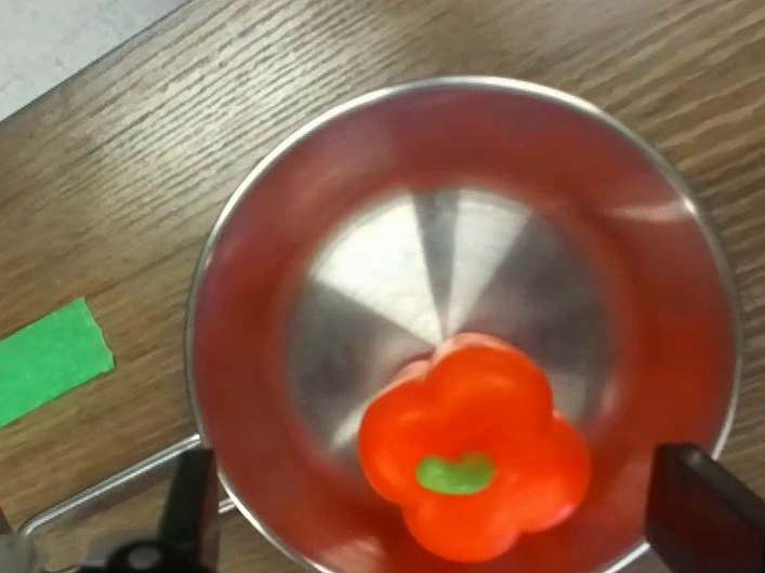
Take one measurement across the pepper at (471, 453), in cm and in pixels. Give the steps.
True span ≈ 4.8 cm
Edge pixels: (395, 504), (552, 399)
Span in pixels = sqrt((552 - 395)^2 + (504 - 399)^2) = 189 px
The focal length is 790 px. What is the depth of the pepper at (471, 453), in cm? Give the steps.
Depth = focal length * true span / span in pixels = 790 * 4.8 / 189 = 20.1 cm
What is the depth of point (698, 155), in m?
0.23
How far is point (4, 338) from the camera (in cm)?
26.5
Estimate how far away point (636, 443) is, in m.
0.23
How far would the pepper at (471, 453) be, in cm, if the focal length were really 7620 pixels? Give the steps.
Depth = focal length * true span / span in pixels = 7620 * 4.8 / 189 = 193.5 cm
